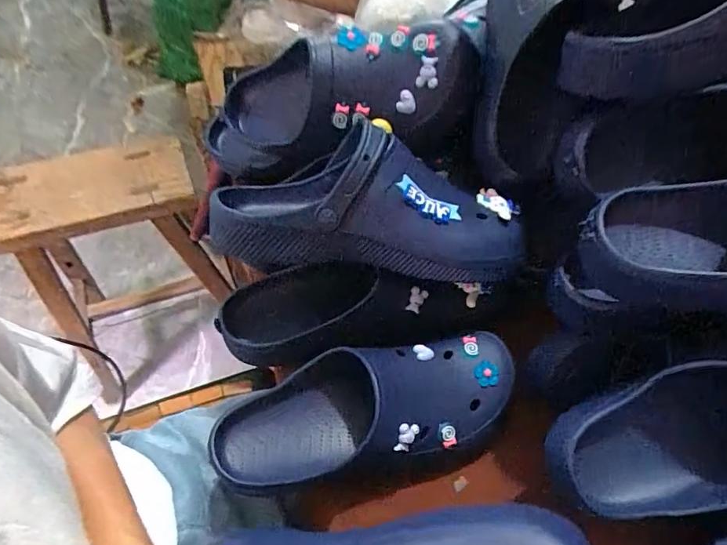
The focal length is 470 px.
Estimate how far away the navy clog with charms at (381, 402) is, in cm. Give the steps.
Endpoints: (210, 439), (513, 389)
Actual size ~ 28.1 cm
Size in pixels = sqrt((513 - 210)**2 + (439 - 389)**2) = 307 px
Distance from the camera = focal length * actual size / size in pixels = 470 * 28.1 / 307 = 43.0 cm
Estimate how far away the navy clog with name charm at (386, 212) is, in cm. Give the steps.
Endpoints: (209, 200), (521, 224)
Actual size ~ 27.1 cm
Size in pixels = sqrt((521 - 209)**2 + (224 - 200)**2) = 313 px
Distance from the camera = focal length * actual size / size in pixels = 470 * 27.1 / 313 = 40.7 cm
